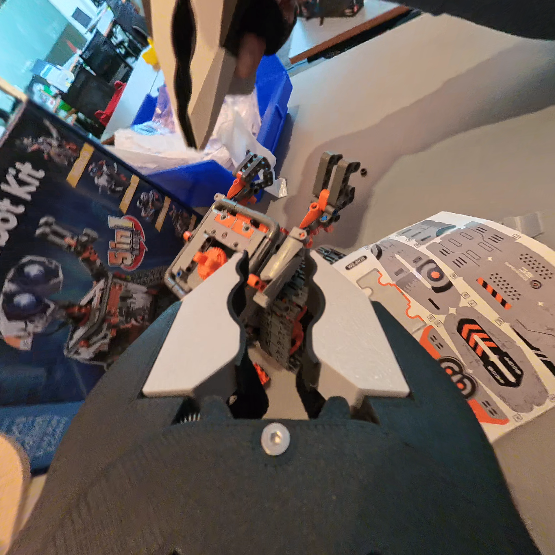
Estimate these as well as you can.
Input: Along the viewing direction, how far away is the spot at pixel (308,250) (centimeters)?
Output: 14.0 cm
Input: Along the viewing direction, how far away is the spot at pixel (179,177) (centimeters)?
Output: 32.4 cm
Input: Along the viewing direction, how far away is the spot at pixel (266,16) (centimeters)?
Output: 14.4 cm
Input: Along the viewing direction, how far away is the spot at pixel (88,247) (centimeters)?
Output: 23.8 cm
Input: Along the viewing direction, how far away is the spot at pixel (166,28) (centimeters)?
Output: 15.0 cm
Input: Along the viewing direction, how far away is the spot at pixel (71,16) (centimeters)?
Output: 421.6 cm
